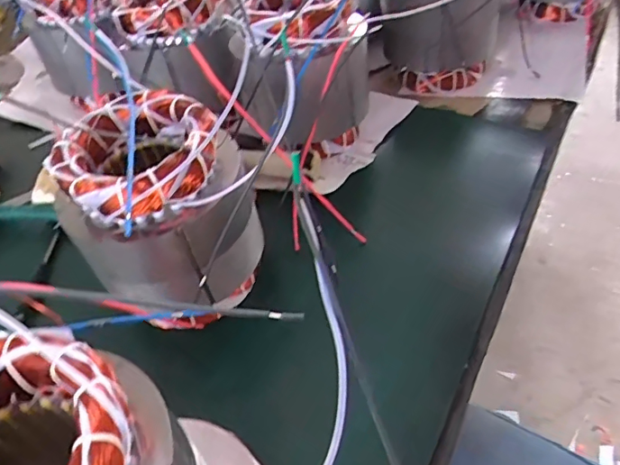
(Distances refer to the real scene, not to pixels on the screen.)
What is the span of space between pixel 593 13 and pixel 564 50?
0.295 ft

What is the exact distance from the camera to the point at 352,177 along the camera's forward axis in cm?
60.7

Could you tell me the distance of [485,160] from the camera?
24.35 inches

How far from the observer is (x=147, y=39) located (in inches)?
25.11

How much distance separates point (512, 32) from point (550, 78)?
0.459ft

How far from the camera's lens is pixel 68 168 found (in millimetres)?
390

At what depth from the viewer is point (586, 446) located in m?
1.102

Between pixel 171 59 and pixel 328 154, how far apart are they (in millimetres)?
229

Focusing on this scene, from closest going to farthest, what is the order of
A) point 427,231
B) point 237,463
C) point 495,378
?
point 237,463 → point 427,231 → point 495,378

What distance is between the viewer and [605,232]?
146.7cm

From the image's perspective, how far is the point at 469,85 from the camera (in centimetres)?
74.7

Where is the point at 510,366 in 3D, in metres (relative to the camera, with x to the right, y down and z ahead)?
(0.480, 0.320, 1.215)

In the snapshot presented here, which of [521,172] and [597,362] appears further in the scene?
[597,362]

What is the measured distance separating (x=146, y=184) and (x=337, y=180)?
0.287 metres

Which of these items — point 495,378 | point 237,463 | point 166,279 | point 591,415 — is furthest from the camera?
point 495,378

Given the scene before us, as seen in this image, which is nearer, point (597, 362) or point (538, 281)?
point (597, 362)

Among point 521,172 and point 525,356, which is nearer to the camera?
point 521,172

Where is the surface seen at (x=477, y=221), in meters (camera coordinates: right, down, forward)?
(0.191, -0.013, 0.580)

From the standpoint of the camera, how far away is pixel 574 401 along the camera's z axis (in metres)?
1.173

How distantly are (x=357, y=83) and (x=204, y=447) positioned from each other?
0.436 m

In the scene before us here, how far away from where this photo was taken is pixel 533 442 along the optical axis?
0.565 meters

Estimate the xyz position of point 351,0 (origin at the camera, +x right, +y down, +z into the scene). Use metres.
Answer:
(0.047, -0.262, 0.574)

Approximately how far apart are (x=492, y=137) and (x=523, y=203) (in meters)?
0.106
